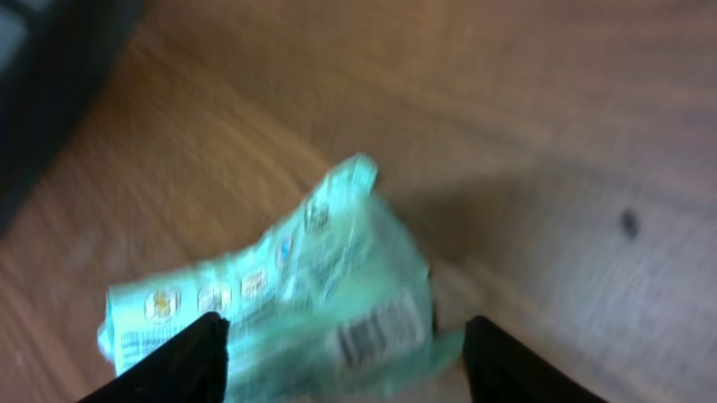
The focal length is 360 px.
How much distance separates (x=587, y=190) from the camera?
120 mm

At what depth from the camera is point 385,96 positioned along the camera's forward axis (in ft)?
0.502

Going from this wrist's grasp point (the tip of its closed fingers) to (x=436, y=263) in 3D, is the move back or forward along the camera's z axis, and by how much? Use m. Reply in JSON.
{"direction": "forward", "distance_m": 0.038}

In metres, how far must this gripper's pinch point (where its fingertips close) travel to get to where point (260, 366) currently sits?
0.039

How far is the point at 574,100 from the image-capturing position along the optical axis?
0.127m

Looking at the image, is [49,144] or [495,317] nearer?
[495,317]

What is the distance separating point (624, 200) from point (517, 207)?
0.105ft

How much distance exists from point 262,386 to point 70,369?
14.3cm

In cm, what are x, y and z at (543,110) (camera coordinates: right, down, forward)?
(6.8, -3.2, 13.0)

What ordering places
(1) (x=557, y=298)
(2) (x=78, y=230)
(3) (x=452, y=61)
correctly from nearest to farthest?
(1) (x=557, y=298) → (3) (x=452, y=61) → (2) (x=78, y=230)

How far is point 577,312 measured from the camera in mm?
114

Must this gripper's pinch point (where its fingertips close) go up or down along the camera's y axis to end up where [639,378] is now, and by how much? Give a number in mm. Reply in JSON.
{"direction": "down", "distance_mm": 18}

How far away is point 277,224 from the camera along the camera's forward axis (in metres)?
0.159

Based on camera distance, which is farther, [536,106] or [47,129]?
[47,129]

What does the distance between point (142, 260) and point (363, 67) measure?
0.144m

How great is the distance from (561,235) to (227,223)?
13.6cm

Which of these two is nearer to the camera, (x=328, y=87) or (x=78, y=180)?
(x=328, y=87)

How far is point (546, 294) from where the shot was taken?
0.389 ft

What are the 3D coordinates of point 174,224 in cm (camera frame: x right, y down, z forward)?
(-9.0, 1.2, 17.9)

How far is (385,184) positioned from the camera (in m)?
0.145

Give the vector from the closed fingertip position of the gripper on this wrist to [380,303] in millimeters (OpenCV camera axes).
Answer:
(8, -2, 20)

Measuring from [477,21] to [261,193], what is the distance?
11.6cm

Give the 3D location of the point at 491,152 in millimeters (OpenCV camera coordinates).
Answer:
(50, -17, 134)

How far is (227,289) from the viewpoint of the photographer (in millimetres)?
145

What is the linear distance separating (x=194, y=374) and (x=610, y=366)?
0.116 m

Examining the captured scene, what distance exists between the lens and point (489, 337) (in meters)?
0.079

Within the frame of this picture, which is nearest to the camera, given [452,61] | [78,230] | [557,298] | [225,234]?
[557,298]
